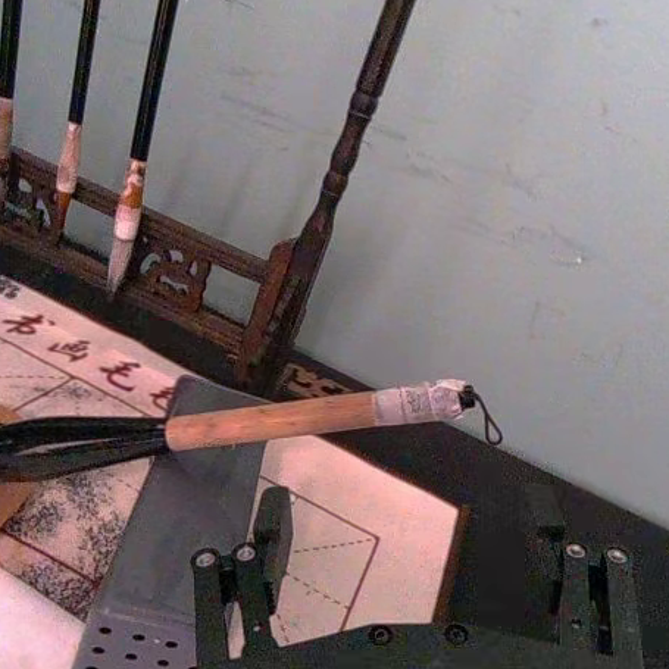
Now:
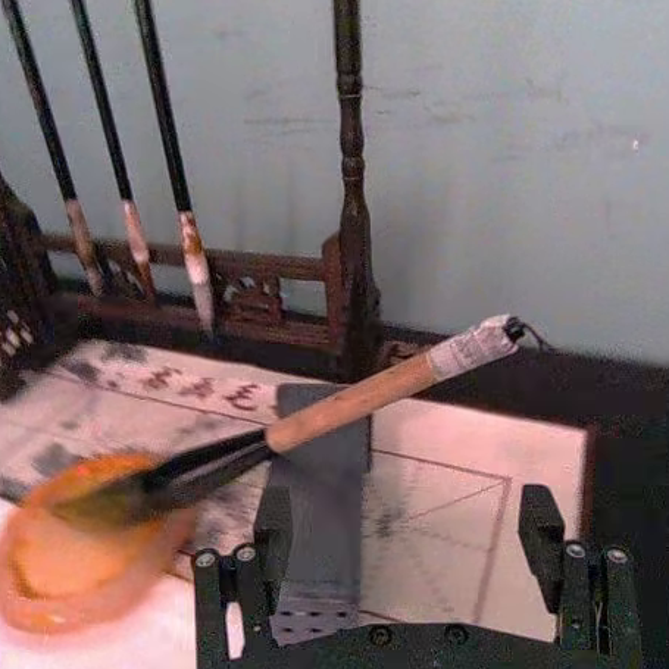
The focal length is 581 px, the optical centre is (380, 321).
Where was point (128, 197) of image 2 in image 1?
[77, 121]
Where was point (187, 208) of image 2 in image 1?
[142, 157]
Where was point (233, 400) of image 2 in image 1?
[109, 374]
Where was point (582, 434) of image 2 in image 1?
[455, 511]
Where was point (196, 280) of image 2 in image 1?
[121, 234]
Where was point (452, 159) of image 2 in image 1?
[413, 211]
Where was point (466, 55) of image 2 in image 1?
[462, 122]
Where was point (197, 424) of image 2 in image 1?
[59, 387]
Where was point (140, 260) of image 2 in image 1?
[61, 191]
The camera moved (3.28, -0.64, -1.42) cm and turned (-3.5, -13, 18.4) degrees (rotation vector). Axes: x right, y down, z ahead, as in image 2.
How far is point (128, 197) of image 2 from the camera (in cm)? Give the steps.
In image 1: (77, 121)
Lens distortion: small
Without the rotation = (77, 121) rotated by (3.5, 13, -18.4) degrees = (176, 181)
Parallax in x = 176 - 128 = 48 px
Pixels from centre = 176 - 380 = -204 px
Depth = (focal length × move right - pixels from centre × move ahead) / parallax = (581 × 3.28 - (-204) × (-1.42)) / 48 = (1905.68 - 289.68) / 48 = 1616 / 48 = 33.7 cm
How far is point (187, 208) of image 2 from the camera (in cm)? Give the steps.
In image 1: (142, 157)
Lens distortion: small
Without the rotation = (142, 157) rotated by (3.5, 13, -18.4) degrees = (239, 191)
Parallax in x = 239 - 187 = 52 px
Pixels from centre = 239 - 380 = -141 px
Depth = (focal length × move right - pixels from centre × move ahead) / parallax = (581 × 3.28 - (-141) × (-1.42)) / 52 = (1905.68 - 200.22) / 52 = 1705.46 / 52 = 32.8 cm
